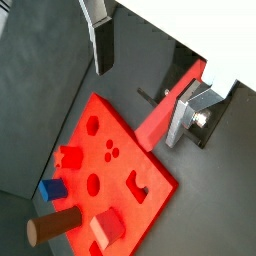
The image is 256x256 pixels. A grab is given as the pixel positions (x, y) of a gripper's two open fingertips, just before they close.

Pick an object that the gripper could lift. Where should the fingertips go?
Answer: [[70, 174], [72, 140]]

